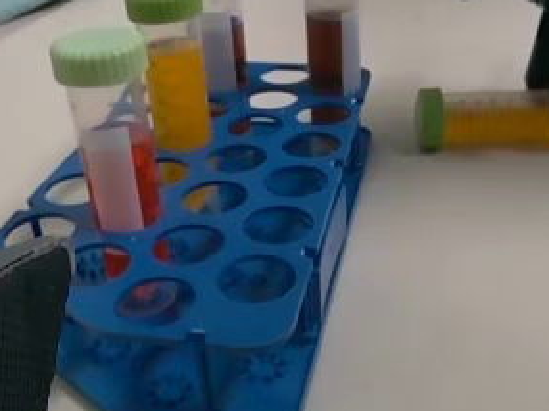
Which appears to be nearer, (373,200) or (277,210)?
(277,210)

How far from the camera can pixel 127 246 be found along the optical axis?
297 millimetres

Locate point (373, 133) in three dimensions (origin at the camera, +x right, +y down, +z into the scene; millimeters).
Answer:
(61, -44, 463)

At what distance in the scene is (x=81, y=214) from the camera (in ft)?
1.05

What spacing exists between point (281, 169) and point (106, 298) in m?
0.11

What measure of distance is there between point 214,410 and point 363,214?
0.15 m

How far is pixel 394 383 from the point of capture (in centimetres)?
28.1

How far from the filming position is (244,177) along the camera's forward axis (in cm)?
33.3

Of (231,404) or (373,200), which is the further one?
(373,200)

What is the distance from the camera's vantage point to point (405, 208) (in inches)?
15.27

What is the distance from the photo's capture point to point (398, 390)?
0.910 feet

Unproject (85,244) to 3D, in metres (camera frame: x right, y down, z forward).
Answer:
(-0.075, 0.016, 0.302)

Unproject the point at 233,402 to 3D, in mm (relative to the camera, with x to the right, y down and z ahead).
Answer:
(-14, 71, 273)

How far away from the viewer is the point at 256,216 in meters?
0.31

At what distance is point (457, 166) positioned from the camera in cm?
41.9

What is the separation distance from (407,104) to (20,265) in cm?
42.9

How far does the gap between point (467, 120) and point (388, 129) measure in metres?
0.05

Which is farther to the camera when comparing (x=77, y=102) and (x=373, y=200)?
(x=373, y=200)

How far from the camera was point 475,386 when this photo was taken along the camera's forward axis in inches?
10.86

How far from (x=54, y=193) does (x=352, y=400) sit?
17.9 centimetres

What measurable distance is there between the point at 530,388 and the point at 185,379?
0.412 feet
